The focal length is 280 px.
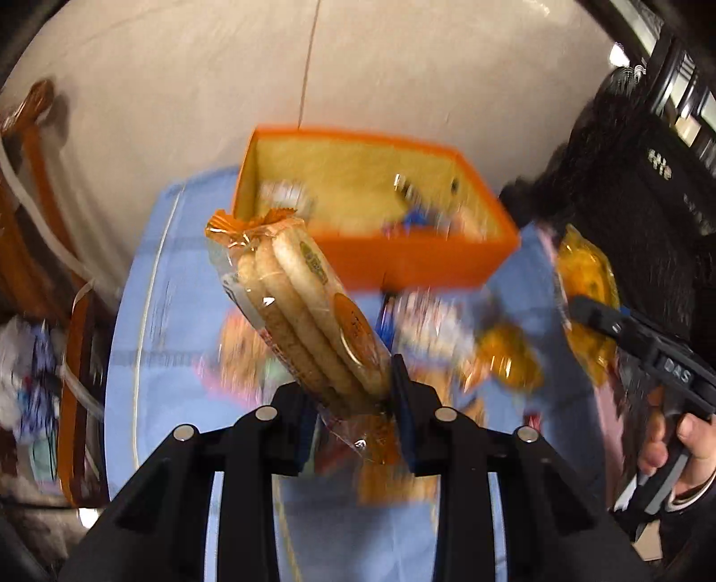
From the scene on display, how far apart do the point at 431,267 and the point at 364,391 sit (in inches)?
9.32

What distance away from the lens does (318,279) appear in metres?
0.081

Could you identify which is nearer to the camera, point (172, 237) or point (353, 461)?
point (353, 461)

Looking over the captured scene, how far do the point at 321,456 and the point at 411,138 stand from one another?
464 mm

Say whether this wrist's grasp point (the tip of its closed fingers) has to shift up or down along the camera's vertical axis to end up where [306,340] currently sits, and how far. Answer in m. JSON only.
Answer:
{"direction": "up", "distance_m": 0.021}

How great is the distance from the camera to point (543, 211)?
454 mm

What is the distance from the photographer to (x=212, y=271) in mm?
318

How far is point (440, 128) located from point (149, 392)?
555 millimetres

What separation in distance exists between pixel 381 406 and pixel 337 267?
0.193m

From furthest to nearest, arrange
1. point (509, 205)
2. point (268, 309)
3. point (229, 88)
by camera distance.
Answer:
point (509, 205), point (229, 88), point (268, 309)

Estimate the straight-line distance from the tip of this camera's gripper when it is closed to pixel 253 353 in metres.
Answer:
0.147

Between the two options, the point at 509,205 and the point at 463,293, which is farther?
the point at 509,205

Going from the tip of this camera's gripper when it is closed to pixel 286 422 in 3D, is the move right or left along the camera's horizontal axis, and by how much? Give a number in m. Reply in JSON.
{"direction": "left", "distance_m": 0.020}

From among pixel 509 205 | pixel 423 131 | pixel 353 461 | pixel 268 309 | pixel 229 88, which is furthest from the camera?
pixel 509 205

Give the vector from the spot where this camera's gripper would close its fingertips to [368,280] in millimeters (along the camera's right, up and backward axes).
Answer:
(15, 51, -175)

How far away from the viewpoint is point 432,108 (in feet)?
1.142

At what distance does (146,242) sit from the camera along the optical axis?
0.317 meters

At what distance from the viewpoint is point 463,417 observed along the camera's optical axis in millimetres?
75

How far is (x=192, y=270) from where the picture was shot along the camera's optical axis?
0.312m

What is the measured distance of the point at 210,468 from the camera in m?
0.062

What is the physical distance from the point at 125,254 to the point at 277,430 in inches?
26.76

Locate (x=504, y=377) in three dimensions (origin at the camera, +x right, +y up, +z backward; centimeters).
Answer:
(18.1, -9.9, -28.7)

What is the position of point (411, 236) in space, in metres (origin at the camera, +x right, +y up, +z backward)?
(0.053, 0.055, -0.249)

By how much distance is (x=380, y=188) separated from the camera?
448 millimetres

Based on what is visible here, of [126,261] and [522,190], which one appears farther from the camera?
[126,261]

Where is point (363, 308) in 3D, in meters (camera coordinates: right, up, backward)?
(0.010, -0.015, -0.331)

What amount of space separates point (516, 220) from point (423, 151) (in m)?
0.239
